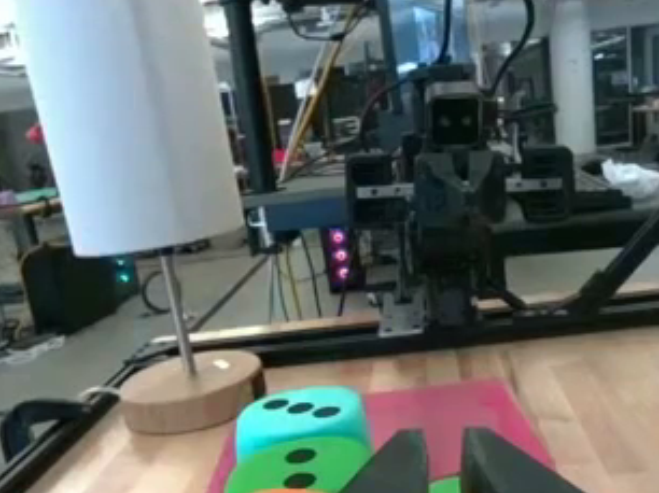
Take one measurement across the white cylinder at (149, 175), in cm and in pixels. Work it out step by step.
True size ~ 14.7 cm
Opposite edges: (60, 197), (230, 157)
Size in the image = sqrt((230 - 60)**2 + (197 - 157)**2) = 175 px
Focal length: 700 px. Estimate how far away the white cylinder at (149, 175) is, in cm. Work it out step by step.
Distance from the camera = focal length * true size / size in the image = 700 * 14.7 / 175 = 58.8 cm
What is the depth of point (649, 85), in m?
4.672
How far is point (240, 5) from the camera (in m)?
1.170
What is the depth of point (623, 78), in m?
4.657
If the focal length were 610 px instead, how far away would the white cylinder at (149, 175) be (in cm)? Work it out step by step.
Distance from the camera = focal length * true size / size in the image = 610 * 14.7 / 175 = 51.2 cm
